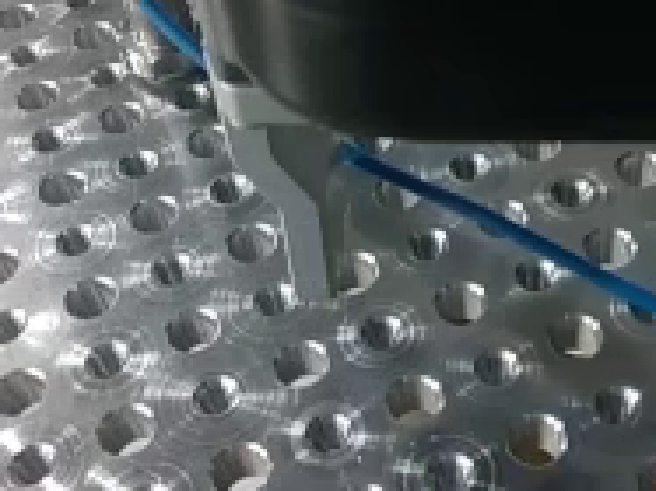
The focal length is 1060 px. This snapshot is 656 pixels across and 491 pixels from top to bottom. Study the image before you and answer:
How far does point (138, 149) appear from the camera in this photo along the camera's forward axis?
212 millimetres

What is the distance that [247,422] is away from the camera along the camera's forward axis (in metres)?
0.169

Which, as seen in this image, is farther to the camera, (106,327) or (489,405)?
(106,327)

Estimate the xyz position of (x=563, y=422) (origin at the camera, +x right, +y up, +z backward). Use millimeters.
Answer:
(36, -27, -160)

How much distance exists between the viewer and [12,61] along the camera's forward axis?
23.5cm

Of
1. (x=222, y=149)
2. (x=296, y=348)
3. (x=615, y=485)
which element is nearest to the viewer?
(x=615, y=485)

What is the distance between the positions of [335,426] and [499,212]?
5.0 cm

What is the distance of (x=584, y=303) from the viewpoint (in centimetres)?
17.4

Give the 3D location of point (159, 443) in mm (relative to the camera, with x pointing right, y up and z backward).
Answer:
(-26, -31, -169)

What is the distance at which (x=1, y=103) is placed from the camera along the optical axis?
22.6 centimetres

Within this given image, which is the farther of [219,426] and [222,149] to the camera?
[222,149]

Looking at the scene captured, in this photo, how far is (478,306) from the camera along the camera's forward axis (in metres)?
0.178

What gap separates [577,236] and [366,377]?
0.148ft

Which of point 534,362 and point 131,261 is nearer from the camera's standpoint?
point 534,362

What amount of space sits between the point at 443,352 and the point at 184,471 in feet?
0.144

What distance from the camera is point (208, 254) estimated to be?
0.632 feet

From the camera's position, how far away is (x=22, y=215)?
205mm

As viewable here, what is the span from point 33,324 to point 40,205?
2.8cm

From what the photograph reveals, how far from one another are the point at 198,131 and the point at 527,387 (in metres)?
0.087

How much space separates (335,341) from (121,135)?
0.223 feet

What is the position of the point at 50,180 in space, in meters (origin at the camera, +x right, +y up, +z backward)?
(-0.052, 0.012, -0.210)

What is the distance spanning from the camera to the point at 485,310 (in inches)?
6.94

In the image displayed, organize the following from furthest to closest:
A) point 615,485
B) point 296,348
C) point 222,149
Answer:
point 222,149
point 296,348
point 615,485
